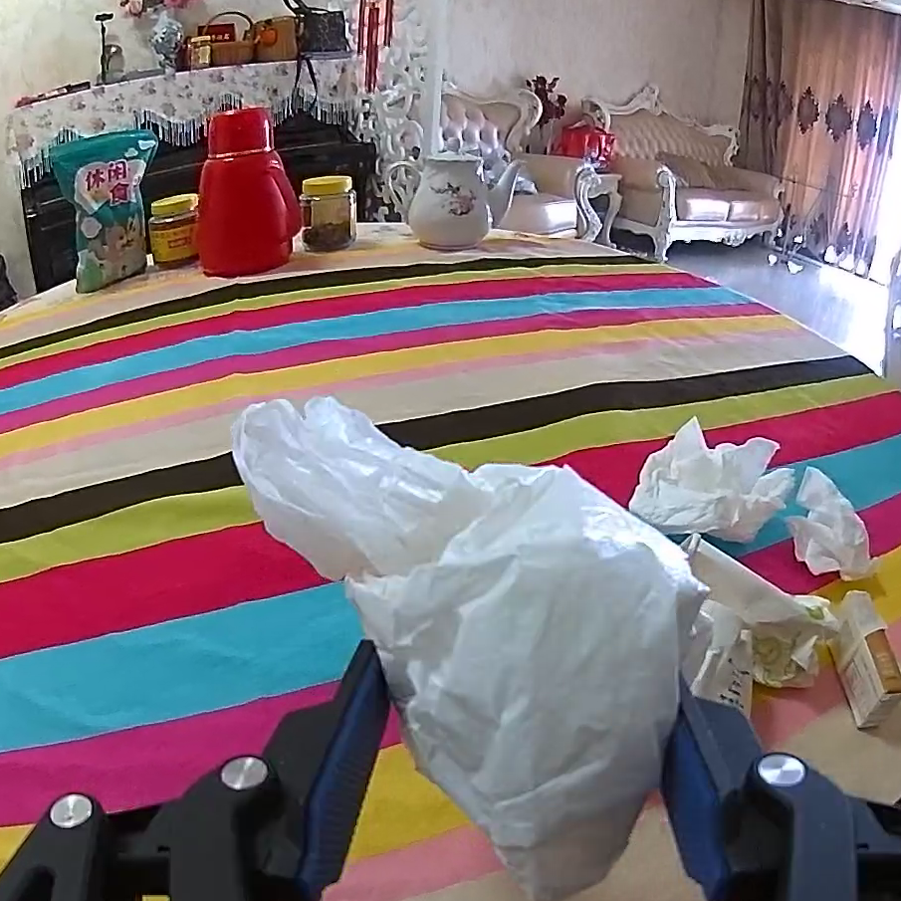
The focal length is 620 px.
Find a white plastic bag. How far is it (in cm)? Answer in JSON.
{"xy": [525, 615], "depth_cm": 9.6}
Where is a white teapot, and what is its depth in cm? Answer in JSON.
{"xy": [453, 211], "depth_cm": 81.3}
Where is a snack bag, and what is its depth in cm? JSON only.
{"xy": [99, 170], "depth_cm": 62.6}
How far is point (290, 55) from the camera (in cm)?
201.7
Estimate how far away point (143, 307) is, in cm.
64.9
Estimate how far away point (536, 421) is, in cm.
46.9
